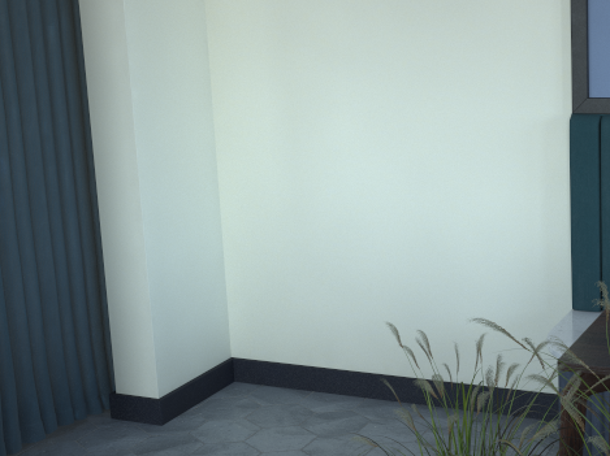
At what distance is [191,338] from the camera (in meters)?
4.66

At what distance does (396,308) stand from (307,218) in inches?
19.7

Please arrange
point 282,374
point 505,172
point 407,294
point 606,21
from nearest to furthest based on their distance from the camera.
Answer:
point 606,21 → point 505,172 → point 407,294 → point 282,374

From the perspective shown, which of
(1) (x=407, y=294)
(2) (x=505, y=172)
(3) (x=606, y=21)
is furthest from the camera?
(1) (x=407, y=294)

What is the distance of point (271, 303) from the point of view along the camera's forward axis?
4758mm

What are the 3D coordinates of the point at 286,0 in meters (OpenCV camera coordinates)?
(-0.07, -0.87, 4.42)

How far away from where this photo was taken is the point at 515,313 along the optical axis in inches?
166

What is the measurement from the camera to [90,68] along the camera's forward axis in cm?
431

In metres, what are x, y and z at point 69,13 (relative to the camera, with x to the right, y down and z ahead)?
(-0.86, -0.79, 4.36)

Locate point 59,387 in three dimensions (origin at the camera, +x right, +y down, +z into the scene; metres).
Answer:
(-0.91, 0.60, 4.46)

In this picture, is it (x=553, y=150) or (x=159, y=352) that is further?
(x=159, y=352)

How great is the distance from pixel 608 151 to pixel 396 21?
0.93 m

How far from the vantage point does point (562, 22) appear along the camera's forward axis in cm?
390

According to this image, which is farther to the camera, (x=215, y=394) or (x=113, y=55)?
(x=215, y=394)

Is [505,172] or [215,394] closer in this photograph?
[505,172]

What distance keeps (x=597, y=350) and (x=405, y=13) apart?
187 cm

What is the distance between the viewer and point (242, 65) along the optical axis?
15.0 ft

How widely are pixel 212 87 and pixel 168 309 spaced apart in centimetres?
90

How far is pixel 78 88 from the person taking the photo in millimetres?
4422

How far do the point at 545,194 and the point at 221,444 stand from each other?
1481 millimetres

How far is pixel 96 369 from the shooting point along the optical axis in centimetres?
463

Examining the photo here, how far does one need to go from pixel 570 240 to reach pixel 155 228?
1544 mm

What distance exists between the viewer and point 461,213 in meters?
4.25
